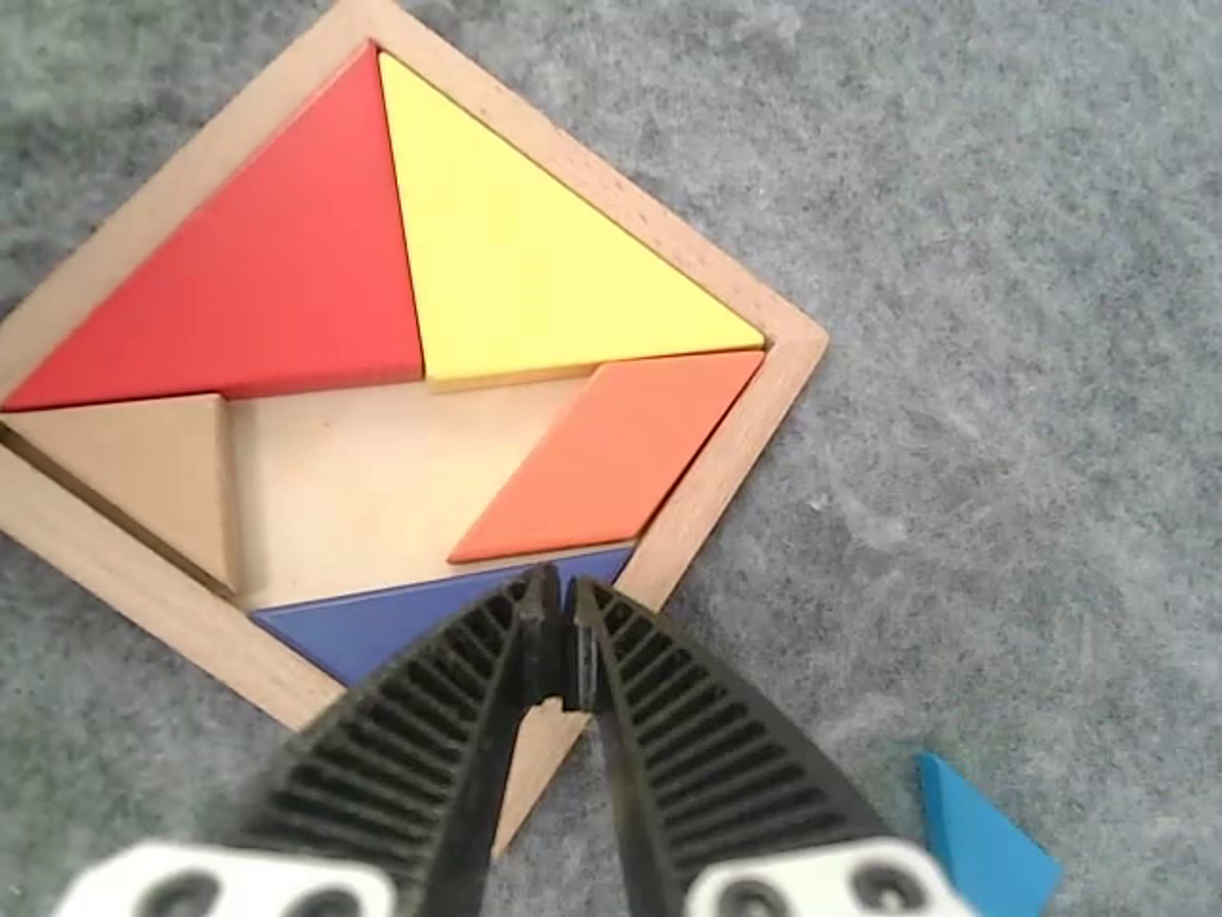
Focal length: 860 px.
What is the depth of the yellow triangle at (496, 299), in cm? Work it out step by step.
Actual span ≈ 4.9 cm
Edges: (432, 385), (576, 194)
Span in pixels = √((576 - 432)² + (385 - 194)²) = 239 px
Depth = focal length · actual span / span in pixels = 860 · 4.9 / 239 = 17.6 cm
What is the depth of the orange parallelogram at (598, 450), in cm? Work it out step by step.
Actual span ≈ 2.6 cm
Edges: (556, 418), (664, 501)
Span in pixels = √((664 - 556)² + (501 - 418)²) = 136 px
Depth = focal length · actual span / span in pixels = 860 · 2.6 / 136 = 16.4 cm
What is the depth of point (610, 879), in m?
0.159
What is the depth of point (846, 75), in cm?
21.1
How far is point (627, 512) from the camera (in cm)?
16.4
